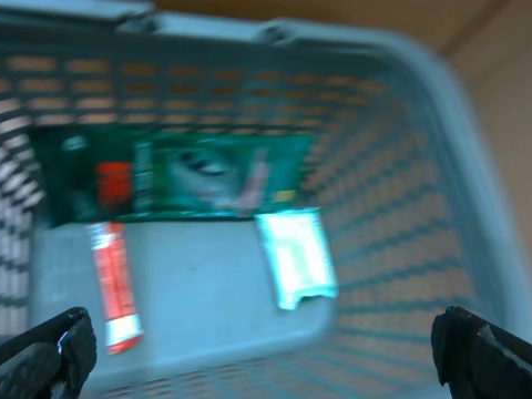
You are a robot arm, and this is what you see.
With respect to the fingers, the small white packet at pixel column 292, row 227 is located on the right.
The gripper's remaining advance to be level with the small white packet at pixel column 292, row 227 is 34.2 centimetres.
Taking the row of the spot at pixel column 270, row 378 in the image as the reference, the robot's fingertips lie above it.
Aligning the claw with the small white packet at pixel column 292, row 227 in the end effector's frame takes 3.0 centimetres right and 17.1 centimetres down.
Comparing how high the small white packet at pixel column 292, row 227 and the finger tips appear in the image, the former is higher.
